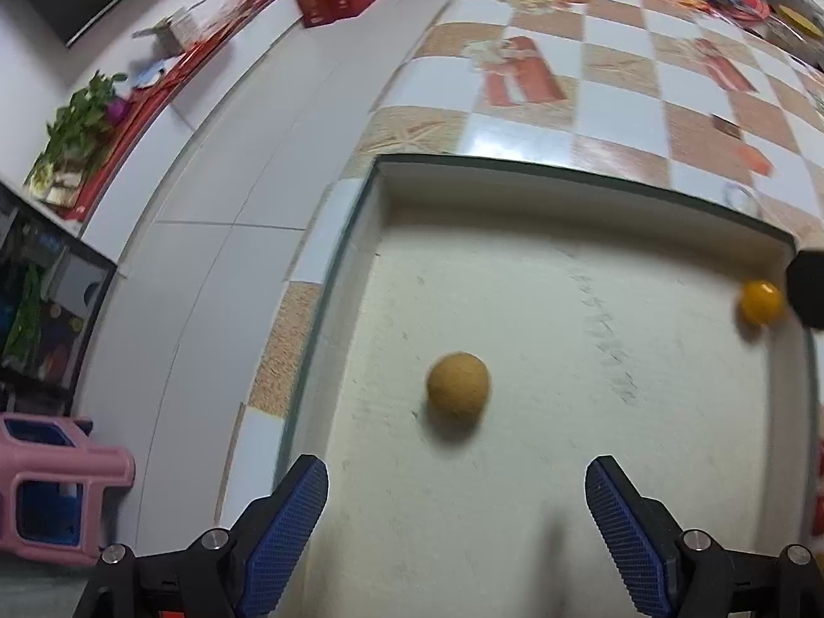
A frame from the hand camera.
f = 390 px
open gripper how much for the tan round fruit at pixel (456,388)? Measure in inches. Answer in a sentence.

The tan round fruit at pixel (456,388) is approximately 1 inch in width.

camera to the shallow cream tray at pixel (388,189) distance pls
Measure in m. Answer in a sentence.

Along the camera's viewing axis, the shallow cream tray at pixel (388,189) is 0.17 metres out.

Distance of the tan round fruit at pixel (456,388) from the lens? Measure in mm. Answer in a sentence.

The distance between the lens and the tan round fruit at pixel (456,388) is 135 millimetres.

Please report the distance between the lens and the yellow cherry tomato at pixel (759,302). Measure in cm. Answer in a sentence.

The yellow cherry tomato at pixel (759,302) has a depth from the camera of 14 centimetres.

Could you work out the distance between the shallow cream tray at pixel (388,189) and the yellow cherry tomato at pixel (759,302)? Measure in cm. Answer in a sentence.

The shallow cream tray at pixel (388,189) and the yellow cherry tomato at pixel (759,302) sit about 19 centimetres from each other.

